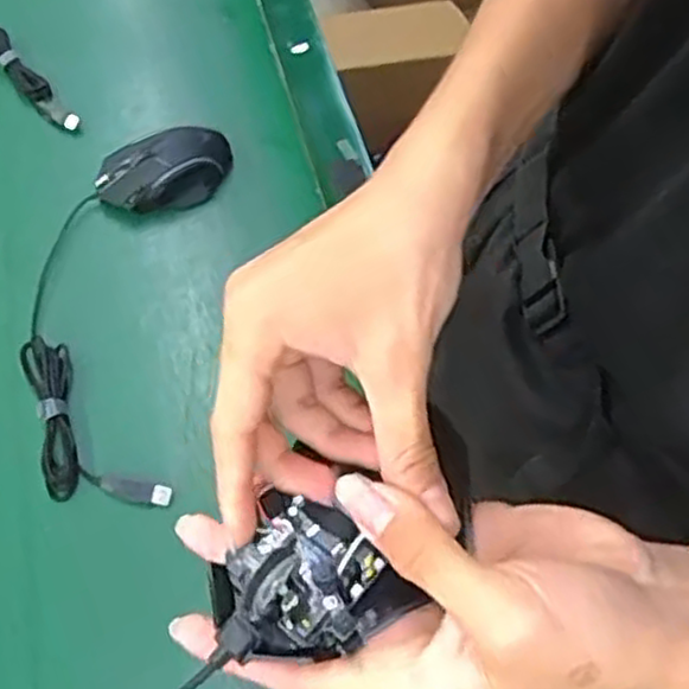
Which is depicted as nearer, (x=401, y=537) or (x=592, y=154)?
(x=401, y=537)

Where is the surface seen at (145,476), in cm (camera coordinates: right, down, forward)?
(-14.5, 9.4, 60.2)

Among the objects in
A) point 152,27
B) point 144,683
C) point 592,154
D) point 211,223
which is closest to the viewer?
point 592,154

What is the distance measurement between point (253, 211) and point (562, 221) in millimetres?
357

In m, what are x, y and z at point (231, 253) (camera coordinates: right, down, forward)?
(-0.095, -0.077, 0.692)

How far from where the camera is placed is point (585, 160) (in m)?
0.380

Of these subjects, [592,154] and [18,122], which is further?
[18,122]

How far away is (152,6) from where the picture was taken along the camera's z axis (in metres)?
0.802

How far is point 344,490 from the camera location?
30.0 cm

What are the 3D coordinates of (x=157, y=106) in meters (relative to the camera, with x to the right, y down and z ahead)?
(-0.172, -0.218, 0.737)

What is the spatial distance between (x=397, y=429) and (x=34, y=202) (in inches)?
20.52

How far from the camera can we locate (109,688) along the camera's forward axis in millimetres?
546

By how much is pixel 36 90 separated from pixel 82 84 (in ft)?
0.150

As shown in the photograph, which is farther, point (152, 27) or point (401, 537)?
point (152, 27)

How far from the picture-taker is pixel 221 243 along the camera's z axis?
0.697 metres

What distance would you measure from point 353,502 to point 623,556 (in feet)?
0.311

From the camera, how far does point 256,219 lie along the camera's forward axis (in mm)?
704

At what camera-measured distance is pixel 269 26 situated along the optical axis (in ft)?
2.594

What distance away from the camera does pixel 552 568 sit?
28.4 cm

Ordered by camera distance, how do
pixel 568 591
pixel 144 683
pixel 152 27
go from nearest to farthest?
pixel 568 591, pixel 144 683, pixel 152 27

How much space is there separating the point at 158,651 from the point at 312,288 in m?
0.361

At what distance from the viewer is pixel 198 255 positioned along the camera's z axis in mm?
691

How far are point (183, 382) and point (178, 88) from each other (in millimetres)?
287
